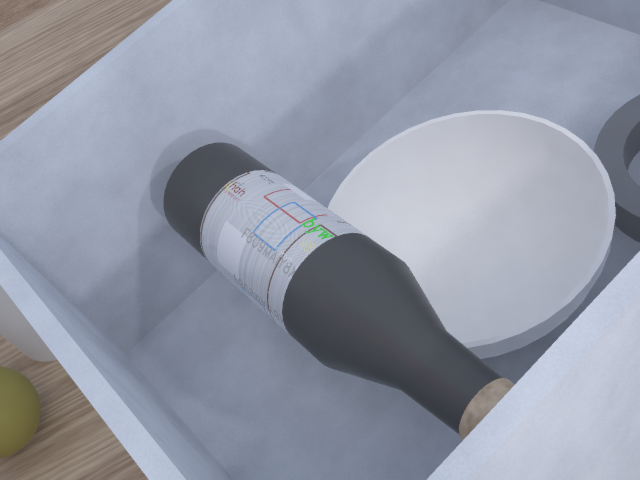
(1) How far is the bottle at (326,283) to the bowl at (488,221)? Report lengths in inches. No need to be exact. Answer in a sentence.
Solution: The actual distance between the bottle at (326,283) and the bowl at (488,221) is close to 7 inches.
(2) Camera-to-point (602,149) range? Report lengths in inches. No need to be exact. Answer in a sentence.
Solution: In camera coordinates, point (602,149) has a depth of 18 inches.
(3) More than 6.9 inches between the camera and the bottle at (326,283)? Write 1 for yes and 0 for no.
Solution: 1
